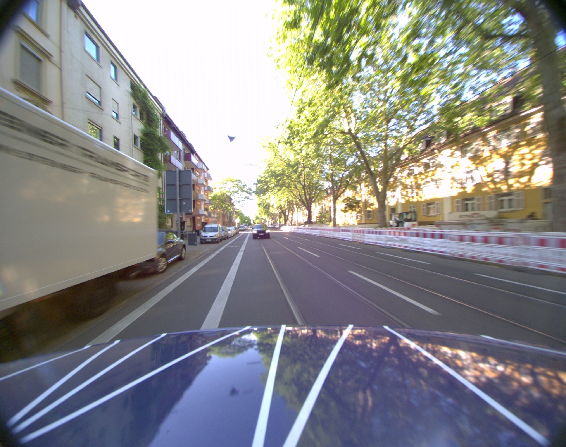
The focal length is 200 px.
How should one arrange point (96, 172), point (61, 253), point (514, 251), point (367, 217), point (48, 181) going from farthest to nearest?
point (367, 217) > point (514, 251) > point (96, 172) > point (61, 253) > point (48, 181)

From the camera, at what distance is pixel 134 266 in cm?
454

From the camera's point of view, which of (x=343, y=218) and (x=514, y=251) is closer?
(x=514, y=251)

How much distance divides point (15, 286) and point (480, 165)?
2969 cm

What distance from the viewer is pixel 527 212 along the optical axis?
54.8 feet

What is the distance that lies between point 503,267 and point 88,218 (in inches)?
424

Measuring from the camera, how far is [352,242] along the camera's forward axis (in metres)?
16.3

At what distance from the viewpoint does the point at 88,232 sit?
3.30 m

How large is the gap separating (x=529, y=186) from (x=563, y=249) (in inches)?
697

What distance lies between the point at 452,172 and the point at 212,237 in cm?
2714

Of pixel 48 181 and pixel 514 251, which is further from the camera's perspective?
pixel 514 251

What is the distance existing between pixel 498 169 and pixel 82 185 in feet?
92.6

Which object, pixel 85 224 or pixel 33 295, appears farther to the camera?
pixel 85 224

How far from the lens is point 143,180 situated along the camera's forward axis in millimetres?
4921

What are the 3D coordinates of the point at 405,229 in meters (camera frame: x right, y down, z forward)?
(11.49, 0.31, 18.79)

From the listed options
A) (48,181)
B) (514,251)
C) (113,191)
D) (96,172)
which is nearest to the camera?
(48,181)

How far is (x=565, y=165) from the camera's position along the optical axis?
7.06 meters

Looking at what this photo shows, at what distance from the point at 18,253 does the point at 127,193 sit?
88.7 inches

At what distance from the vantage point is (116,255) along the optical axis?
13.0 ft

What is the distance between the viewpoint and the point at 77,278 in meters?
3.08

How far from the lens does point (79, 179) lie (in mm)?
3130

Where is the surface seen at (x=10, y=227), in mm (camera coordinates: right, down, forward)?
(-3077, 26, 2236)

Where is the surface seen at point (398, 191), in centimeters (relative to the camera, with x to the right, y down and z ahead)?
(1803, -534, 3135)
